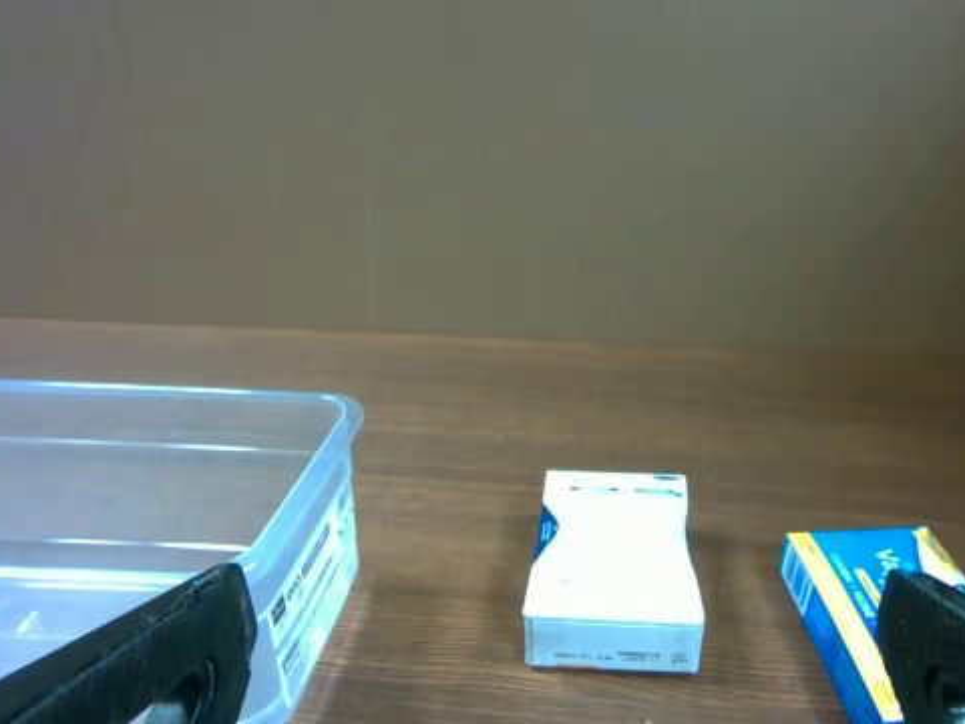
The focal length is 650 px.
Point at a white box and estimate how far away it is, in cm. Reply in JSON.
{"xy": [614, 614], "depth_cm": 28.3}
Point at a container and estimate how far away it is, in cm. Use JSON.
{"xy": [127, 483], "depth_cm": 34.9}
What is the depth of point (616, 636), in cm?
28.7
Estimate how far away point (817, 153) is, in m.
0.556
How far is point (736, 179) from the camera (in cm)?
56.8
